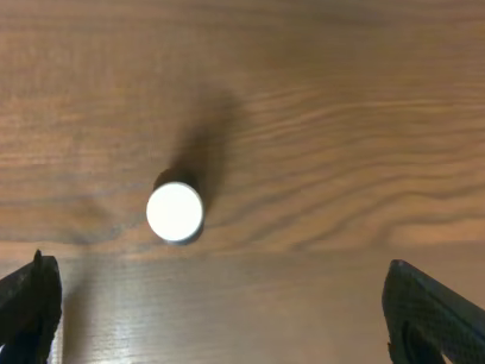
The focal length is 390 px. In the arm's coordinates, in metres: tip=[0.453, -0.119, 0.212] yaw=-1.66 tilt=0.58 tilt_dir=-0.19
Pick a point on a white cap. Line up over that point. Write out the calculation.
White cap: at (175, 204)
Where the gripper would land: (204, 231)
Offset right in the image ≈ -0.018 m
Offset up in the image ≈ 0.021 m
Image right, in the arm's axes = (cos(yaw), sin(yaw)) = (cos(-1.66), sin(-1.66)) = (-0.089, -0.996)
Image up, in the arm's axes = (-sin(yaw), cos(yaw)) = (0.996, -0.089)
Move = offset right * image right + offset up * image up = -0.018 * (-0.089, -0.996) + 0.021 * (0.996, -0.089) = (0.023, 0.016) m
New position = tip + move = (0.453, -0.119) + (0.023, 0.016) = (0.476, -0.103) m
Length of the move = sqrt(0.023^2 + 0.016^2) = 0.028 m
Lined up already (within 0.02 m)? 0.028 >= 0.02, so no
